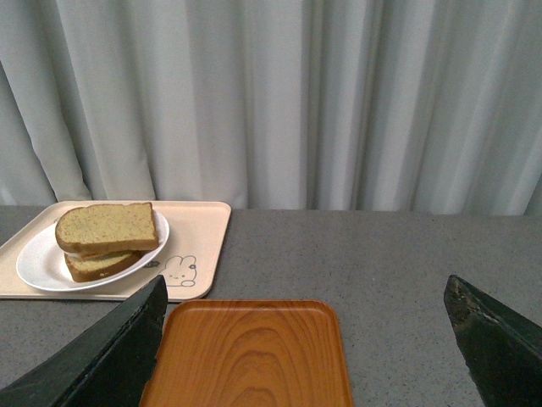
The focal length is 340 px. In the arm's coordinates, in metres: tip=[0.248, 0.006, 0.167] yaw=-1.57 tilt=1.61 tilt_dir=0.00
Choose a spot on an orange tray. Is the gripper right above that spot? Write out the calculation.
Orange tray: pixel (241, 352)
Where the gripper would land: below the picture
Error right in the picture ≈ -0.052 m
Error up in the picture ≈ 0.197 m
Picture right, in the arm's axes = (cos(yaw), sin(yaw)) = (cos(-1.57), sin(-1.57)) = (0.001, -1.000)
Picture up, in the arm's axes = (-sin(yaw), cos(yaw)) = (1.000, 0.001)
Move = error right × picture right + error up × picture up = -0.052 × (0.001, -1.000) + 0.197 × (1.000, 0.001) = (0.197, 0.052) m
New position = tip + move = (0.248, 0.006) + (0.197, 0.052) = (0.445, 0.058) m
Distance to move = √(0.197² + 0.052²) = 0.204 m
Lined up (within 0.02 m)? 0.204 ≥ 0.02, so no
